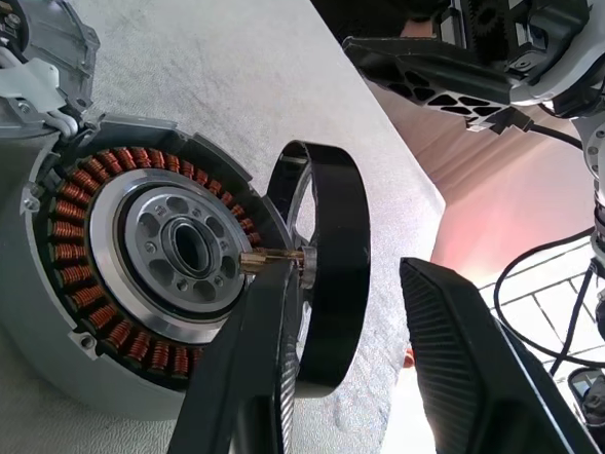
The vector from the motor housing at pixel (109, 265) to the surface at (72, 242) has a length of 1 cm.
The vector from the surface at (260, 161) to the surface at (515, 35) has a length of 15 cm.
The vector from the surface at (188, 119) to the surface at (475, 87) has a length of 15 cm.
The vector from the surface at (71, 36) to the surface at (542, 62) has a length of 17 cm.
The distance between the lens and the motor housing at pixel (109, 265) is 11 cm.
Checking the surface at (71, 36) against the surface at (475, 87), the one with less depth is the surface at (71, 36).
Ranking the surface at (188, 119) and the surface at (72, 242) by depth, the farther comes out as the surface at (188, 119).
